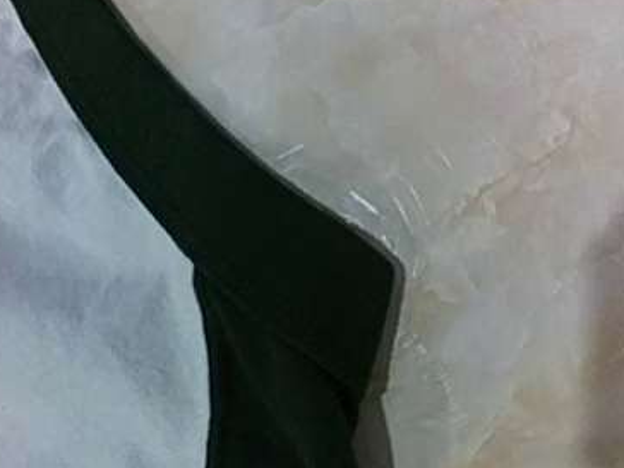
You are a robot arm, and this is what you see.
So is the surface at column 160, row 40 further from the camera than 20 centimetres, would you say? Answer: no
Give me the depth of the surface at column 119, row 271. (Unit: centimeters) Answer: 13.6
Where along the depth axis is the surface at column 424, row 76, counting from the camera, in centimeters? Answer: 12.0
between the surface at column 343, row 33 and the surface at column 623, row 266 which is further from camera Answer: surface at column 343, row 33
